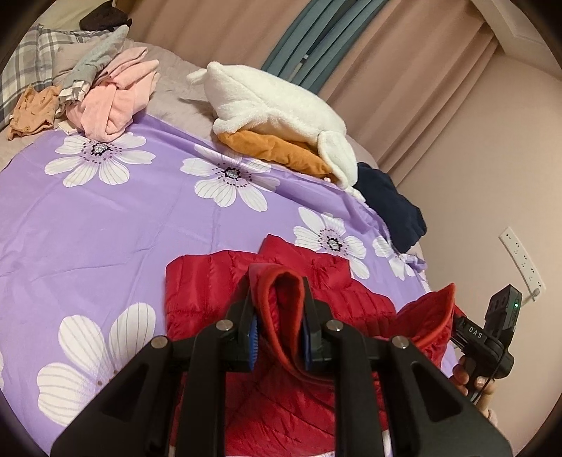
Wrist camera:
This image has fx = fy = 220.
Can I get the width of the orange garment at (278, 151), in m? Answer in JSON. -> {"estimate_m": 0.060}
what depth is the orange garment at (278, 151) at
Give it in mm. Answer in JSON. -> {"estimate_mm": 466}
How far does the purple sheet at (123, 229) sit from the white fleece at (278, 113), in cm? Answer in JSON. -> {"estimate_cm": 39.0}
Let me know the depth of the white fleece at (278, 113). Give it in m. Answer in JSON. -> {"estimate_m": 0.436}
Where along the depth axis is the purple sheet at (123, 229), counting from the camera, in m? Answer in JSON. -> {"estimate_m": 0.250}
